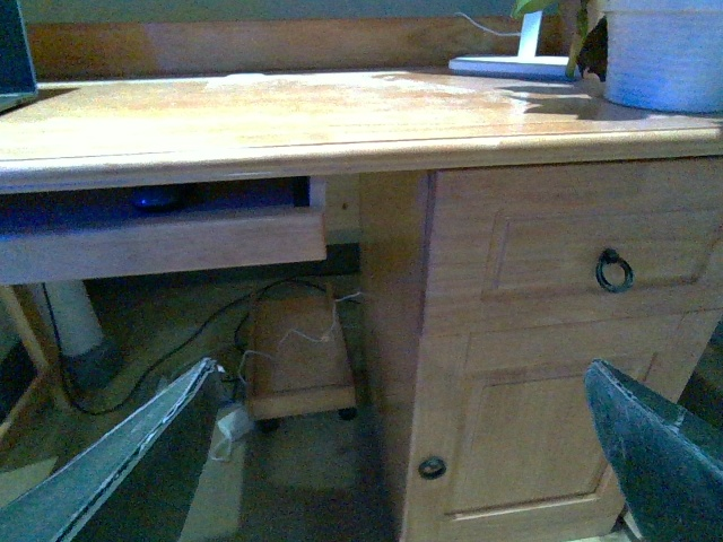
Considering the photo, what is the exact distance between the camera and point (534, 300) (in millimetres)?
492

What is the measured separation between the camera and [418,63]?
2.899ft

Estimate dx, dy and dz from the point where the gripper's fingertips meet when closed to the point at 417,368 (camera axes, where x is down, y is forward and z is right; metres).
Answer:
(0.086, 0.427, 0.057)

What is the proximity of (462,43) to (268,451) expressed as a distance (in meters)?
0.961

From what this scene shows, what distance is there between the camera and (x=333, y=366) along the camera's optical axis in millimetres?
1110

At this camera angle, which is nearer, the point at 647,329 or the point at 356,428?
the point at 647,329

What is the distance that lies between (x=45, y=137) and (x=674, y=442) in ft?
1.633

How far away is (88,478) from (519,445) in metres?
0.662

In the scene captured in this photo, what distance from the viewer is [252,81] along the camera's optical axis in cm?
70.3

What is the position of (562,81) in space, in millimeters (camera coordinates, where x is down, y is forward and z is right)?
(-287, 658, 295)

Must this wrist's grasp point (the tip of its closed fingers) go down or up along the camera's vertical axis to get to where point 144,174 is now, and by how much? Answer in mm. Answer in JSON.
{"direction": "up", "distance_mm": 103}

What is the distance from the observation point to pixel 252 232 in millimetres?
397

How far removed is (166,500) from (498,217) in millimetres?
398

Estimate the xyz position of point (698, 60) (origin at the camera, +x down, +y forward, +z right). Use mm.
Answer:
(-211, 436, 329)

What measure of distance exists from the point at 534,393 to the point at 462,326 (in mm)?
168

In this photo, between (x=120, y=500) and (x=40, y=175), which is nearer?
(x=120, y=500)

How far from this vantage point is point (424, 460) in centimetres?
62.1

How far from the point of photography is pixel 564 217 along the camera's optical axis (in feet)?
1.436

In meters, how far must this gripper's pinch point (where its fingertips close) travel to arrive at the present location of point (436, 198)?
0.327

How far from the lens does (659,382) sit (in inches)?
23.76

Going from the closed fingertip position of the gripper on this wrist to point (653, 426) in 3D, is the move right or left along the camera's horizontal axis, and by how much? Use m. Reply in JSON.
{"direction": "right", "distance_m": 0.045}

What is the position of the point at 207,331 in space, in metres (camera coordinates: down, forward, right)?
(0.171, 1.401, -0.482)

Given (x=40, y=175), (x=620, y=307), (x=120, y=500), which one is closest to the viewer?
(x=120, y=500)

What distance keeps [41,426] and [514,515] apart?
1088mm

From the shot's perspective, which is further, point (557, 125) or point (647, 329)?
point (647, 329)

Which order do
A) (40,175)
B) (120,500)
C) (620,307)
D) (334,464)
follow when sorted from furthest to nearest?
(334,464) → (620,307) → (40,175) → (120,500)

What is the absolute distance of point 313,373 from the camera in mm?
1091
